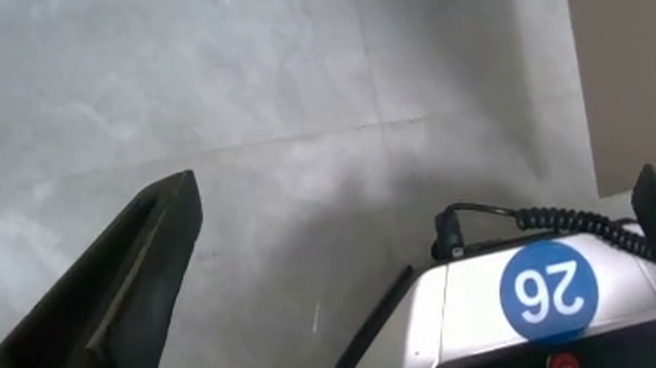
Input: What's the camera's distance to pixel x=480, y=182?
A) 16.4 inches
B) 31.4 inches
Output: B)
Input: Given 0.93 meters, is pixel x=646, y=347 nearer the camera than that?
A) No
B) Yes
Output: B)
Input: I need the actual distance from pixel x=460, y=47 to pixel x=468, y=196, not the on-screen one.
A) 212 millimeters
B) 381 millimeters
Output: A)
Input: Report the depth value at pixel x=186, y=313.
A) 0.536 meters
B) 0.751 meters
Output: B)
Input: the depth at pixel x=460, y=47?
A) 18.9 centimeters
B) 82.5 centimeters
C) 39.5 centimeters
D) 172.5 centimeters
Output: B)
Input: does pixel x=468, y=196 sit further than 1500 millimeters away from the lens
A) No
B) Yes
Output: A)
